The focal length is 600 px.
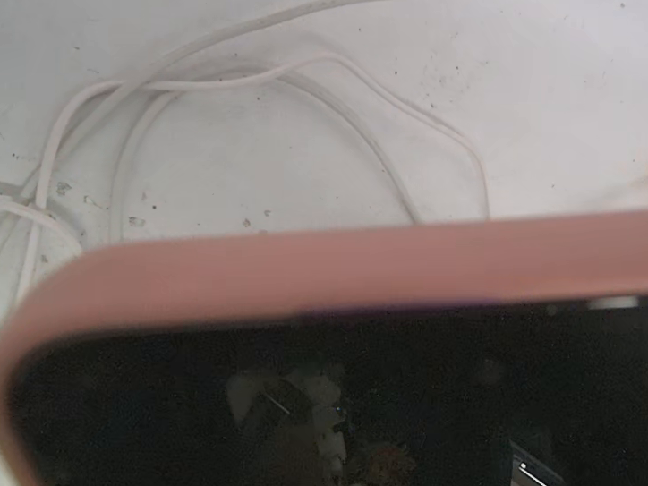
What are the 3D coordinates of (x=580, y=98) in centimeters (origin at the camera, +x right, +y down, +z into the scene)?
(20.2, -10.5, 45.3)

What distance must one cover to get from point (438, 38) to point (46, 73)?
0.739 ft

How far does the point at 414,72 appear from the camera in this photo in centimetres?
36.9

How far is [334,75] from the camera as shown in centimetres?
34.1

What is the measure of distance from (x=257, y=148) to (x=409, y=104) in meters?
0.102

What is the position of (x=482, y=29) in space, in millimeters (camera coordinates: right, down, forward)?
(109, -134, 400)

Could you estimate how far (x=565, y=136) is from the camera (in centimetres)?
44.2

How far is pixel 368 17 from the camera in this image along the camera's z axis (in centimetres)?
35.3

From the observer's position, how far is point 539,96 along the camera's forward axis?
1.404 feet

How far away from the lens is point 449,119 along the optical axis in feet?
1.255

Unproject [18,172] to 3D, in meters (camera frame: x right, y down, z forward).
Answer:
(-0.123, -0.027, 0.264)

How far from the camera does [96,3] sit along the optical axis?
282 millimetres

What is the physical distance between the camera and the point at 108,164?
282 millimetres

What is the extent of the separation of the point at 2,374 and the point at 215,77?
269 mm

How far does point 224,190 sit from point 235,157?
0.057ft

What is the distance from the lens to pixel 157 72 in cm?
28.9

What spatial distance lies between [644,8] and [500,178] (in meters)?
0.240
